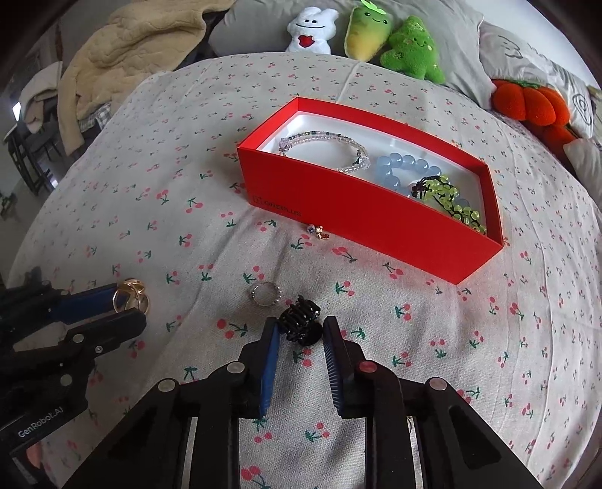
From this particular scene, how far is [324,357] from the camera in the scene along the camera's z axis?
120 millimetres

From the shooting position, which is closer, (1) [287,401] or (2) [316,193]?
(1) [287,401]

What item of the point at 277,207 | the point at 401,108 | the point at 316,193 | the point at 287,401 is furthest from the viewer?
the point at 401,108

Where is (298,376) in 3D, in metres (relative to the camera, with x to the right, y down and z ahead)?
(-0.002, 0.060, 0.115)

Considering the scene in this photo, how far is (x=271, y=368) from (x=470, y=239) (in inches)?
4.92

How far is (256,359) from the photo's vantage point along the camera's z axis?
3.32 inches

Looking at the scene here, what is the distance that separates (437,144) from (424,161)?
0.088ft

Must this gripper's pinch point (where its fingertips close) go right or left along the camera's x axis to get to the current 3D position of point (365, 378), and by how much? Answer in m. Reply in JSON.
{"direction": "right", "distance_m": 0.021}

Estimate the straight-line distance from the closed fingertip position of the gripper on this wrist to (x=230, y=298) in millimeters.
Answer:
48

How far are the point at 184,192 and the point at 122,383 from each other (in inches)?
6.14

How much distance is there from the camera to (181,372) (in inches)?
4.34

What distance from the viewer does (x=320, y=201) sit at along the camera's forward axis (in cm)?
14.1

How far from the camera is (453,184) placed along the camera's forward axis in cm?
14.4

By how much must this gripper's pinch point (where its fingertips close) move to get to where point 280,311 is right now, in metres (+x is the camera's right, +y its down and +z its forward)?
(-0.014, -0.009, 0.005)

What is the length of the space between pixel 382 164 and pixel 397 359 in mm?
128

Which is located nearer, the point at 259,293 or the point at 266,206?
the point at 259,293

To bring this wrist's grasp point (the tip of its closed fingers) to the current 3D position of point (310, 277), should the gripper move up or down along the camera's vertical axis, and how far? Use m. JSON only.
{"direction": "up", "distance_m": 0.029}

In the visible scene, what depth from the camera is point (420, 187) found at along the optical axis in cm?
12.6

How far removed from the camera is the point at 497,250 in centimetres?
10.1

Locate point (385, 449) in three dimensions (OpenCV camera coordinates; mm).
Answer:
(21, 47, 42)

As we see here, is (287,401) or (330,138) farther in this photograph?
(330,138)

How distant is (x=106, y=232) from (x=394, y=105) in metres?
0.383

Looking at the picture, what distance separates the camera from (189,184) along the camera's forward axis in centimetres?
17.8

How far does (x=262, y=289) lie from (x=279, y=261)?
2.1 cm

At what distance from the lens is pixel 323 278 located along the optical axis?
0.467 feet

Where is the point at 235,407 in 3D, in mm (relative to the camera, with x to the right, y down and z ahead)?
(-21, 46, 62)

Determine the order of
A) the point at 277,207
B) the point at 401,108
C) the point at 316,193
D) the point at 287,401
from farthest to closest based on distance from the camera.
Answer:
the point at 401,108 → the point at 277,207 → the point at 316,193 → the point at 287,401
